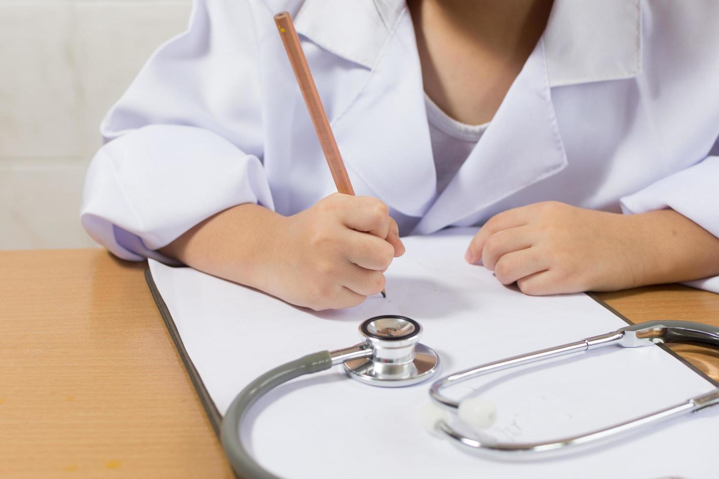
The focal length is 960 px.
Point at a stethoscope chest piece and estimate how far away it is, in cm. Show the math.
Position in the image: (393, 353)
Endpoints: (345, 361), (438, 357)
Span in pixels = sqrt((438 - 345)^2 + (361 - 357)^2) = 93 px
Physical span ≈ 4.5 cm
Depth = focal length * physical span / span in pixels = 960 * 4.5 / 93 = 46.5 cm
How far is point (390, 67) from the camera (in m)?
0.648
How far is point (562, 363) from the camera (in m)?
0.472
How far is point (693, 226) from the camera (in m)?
0.606
